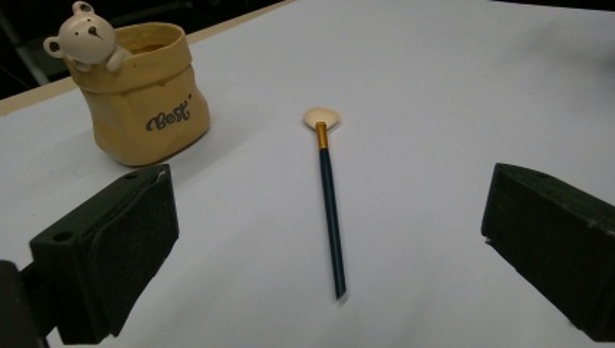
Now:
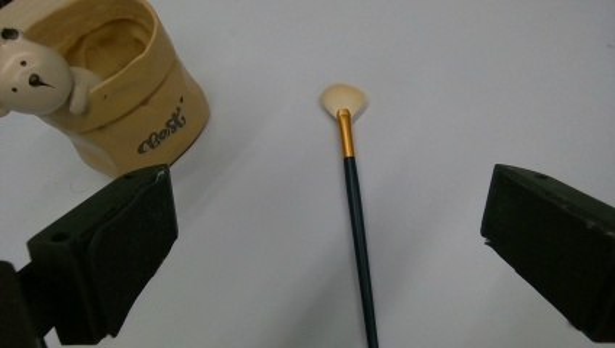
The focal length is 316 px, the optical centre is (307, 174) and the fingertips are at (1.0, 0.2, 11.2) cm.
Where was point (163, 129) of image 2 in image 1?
[170, 113]
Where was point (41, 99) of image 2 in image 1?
[91, 46]
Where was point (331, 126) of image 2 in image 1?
[310, 136]
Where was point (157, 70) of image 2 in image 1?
[176, 62]
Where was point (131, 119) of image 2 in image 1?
[148, 94]
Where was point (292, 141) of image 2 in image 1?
[276, 143]
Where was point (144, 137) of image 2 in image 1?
[154, 113]
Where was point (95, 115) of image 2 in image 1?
[122, 78]
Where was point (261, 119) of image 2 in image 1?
[252, 130]
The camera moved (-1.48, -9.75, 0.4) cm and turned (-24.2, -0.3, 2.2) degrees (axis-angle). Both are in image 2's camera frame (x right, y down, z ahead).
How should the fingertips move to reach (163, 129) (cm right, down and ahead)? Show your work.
Same point in image 1: (170, 113)
Lens distortion: small
Without the rotation = (170, 113) rotated by (24.2, 0.3, -2.2) degrees = (140, -41)
Parallax in y = -41 − 129 = -170 px
Pixels from centre = -41 − 174 = -215 px
Depth = (focal length × move down − pixels from centre × move ahead) / parallax = (316 × (-9.75) − (-215) × 0.4) / (-170) = (-3081 − (-86)) / (-170) = -2995 / (-170) = 17.6 cm
Right of the camera = (x − centre x) × depth / focal length = (163 − 307) × 17.6 / 316 = -8.0 cm
Down from the camera = (y − centre y) × depth / focal length = (129 − 174) × 17.6 / 316 = -2.5 cm
Offset = (right, down, depth) − fingertips = (-8.0, -2.5, 17.6) − (1.0, 0.2, 11.2) = (-9.0, -2.7, 6.4) cm
Between the fingers? no
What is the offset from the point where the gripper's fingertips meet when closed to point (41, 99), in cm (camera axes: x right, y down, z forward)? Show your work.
Same point in image 1: (91, 46)
Lens distortion: small
Without the rotation = (91, 46) rotated by (24.2, 0.3, -2.2) degrees = (13, -142)
Parallax in y = -142 − 99 = -241 px
Pixels from centre = -142 − 174 = -316 px
Depth = (focal length × move down − pixels from centre × move ahead) / parallax = (316 × (-9.75) − (-316) × 0.4) / (-241) = (-3081 − (-126.4)) / (-241) = -2954.6 / (-241) = 12.3 cm
Right of the camera = (x − centre x) × depth / focal length = (41 − 307) × 12.3 / 316 = -10.4 cm
Down from the camera = (y − centre y) × depth / focal length = (99 − 174) × 12.3 / 316 = -2.9 cm
Offset = (right, down, depth) − fingertips = (-10.4, -2.9, 12.3) − (1.0, 0.2, 11.2) = (-11.4, -3.1, 1.1) cm
Between the fingers? no
